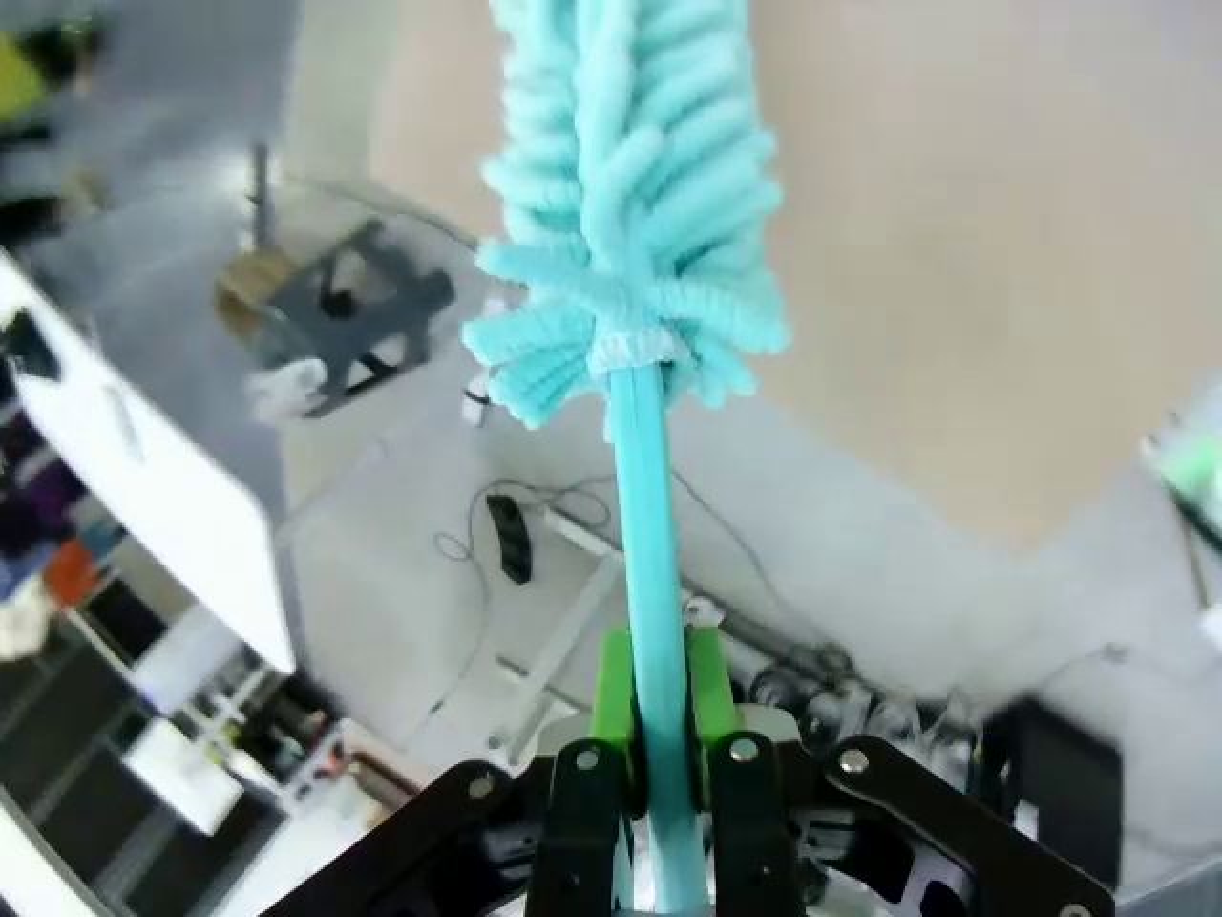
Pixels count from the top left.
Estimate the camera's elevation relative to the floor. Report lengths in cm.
Around 41.1 centimeters.
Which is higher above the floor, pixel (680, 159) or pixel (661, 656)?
Pixel (661, 656).
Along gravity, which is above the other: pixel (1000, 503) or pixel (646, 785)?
Pixel (646, 785).
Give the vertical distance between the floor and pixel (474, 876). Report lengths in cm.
Around 38.8 centimeters.
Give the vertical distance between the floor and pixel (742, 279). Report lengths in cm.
Around 29.0 centimeters.
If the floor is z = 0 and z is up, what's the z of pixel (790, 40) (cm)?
Around 0.0 centimeters.
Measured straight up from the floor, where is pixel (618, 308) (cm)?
Around 31.2 centimeters.
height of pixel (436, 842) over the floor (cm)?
Around 38.9 centimeters.
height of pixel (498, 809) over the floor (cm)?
Around 37.9 centimeters.
